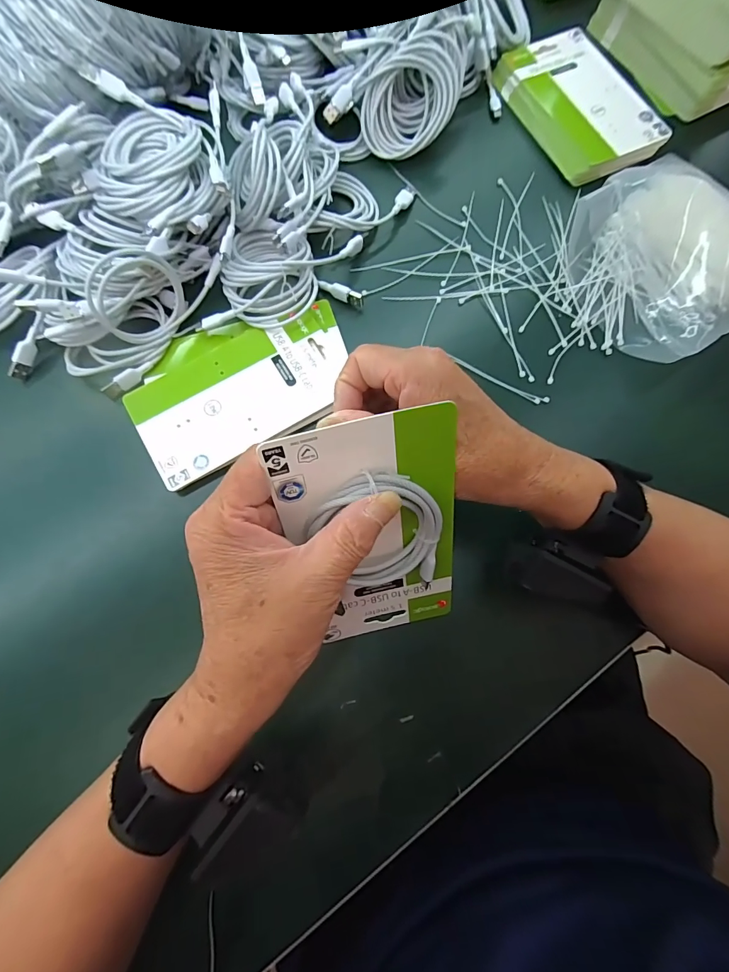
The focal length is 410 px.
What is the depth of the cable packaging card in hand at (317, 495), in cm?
25.1
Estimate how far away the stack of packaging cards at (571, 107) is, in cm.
44.3
